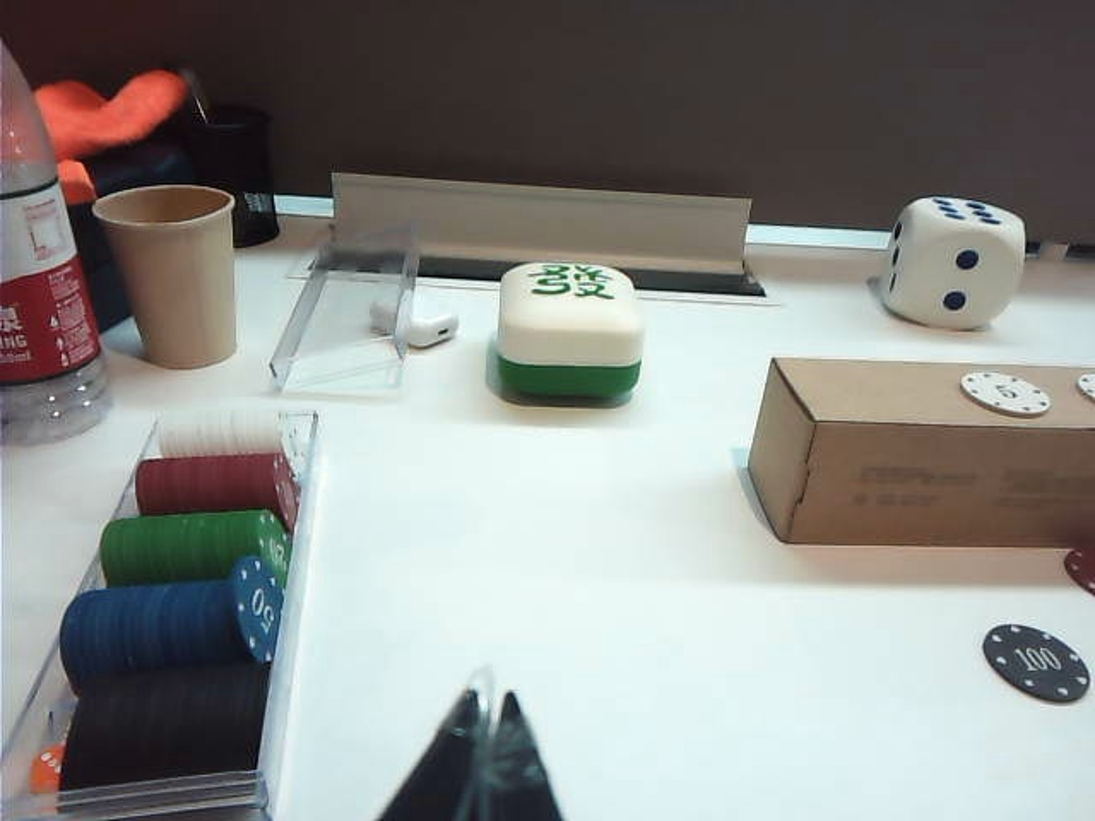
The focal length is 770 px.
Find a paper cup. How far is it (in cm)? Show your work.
Pixel: (168, 231)
Edges: (163, 185), (165, 366)
Apparent size = sqrt((165 - 163)^2 + (366 - 185)^2) = 181 px
True size: about 10.9 cm
Depth = focal length * true size / apparent size = 770 * 10.9 / 181 = 46.4 cm
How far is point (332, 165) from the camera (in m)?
0.711
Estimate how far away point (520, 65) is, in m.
0.664
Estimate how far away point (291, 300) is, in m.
0.576
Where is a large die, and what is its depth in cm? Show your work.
Pixel: (955, 248)
Edges: (941, 325), (967, 200)
Apparent size = sqrt((967 - 941)^2 + (325 - 200)^2) = 128 px
True size: about 10.3 cm
Depth = focal length * true size / apparent size = 770 * 10.3 / 128 = 62.0 cm
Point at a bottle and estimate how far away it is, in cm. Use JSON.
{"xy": [55, 394], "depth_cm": 38.8}
